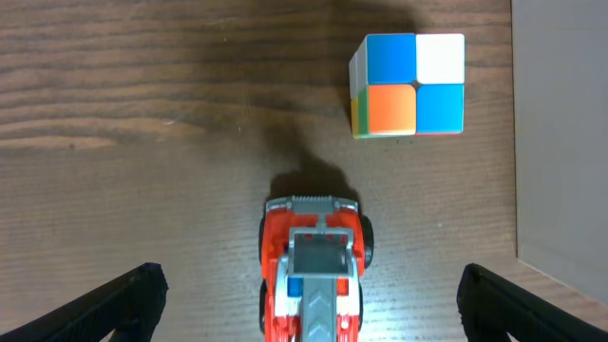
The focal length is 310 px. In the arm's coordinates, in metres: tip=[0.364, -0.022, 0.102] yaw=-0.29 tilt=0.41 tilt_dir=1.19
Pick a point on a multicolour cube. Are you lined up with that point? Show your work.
Multicolour cube: pixel (406, 66)
Going straight down, the gripper lands at: (300, 248)
Offset right in the image ~ 0.052 m
Offset up in the image ~ 0.084 m
Image right, in the arm's axes = (cos(yaw), sin(yaw)) = (cos(-0.29), sin(-0.29)) = (0.958, -0.286)
Image up, in the arm's axes = (-sin(yaw), cos(yaw)) = (0.286, 0.958)
Move = offset right * image right + offset up * image up = 0.052 * (0.958, -0.286) + 0.084 * (0.286, 0.958) = (0.074, 0.066) m
Target = tip + move = (0.364, -0.022) + (0.074, 0.066) = (0.438, 0.044) m
Length of the move = sqrt(0.074**2 + 0.066**2) = 0.099 m
Lined up (within 0.02 m)? 0.099 >= 0.02, so no
